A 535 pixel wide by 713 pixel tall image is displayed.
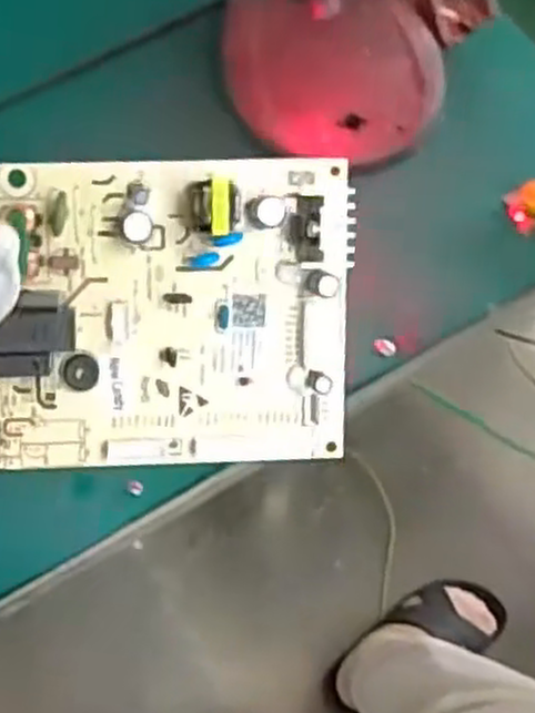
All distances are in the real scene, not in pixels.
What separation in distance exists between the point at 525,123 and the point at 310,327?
0.215 m

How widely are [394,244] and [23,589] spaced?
9.05 inches

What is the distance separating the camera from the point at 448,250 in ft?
1.360

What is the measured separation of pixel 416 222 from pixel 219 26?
0.484 ft

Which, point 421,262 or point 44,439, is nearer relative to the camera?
point 44,439

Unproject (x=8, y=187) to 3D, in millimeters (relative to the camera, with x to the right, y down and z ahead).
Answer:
(-83, -54, 265)

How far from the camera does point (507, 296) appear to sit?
401mm

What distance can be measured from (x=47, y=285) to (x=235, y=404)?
0.075 meters

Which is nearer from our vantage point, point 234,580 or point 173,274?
point 173,274

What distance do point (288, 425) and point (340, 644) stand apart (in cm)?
88.6

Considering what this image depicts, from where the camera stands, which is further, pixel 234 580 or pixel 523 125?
pixel 234 580

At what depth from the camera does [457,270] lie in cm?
40.9

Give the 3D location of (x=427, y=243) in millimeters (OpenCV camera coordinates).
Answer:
(74, -53, 417)

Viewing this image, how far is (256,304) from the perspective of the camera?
286mm

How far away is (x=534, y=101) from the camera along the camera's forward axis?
447 mm

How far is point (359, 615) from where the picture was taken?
1.101 m

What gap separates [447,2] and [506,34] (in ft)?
0.119

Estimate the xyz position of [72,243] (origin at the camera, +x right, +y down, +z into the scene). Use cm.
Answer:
(-6.3, -3.7, 27.1)

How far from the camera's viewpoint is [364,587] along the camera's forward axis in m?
1.103

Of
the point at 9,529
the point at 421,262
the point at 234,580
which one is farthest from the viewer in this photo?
the point at 234,580

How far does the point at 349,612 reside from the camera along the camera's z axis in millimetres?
1105

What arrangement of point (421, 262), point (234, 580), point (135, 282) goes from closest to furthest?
point (135, 282), point (421, 262), point (234, 580)

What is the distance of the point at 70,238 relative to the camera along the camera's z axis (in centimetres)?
27.0
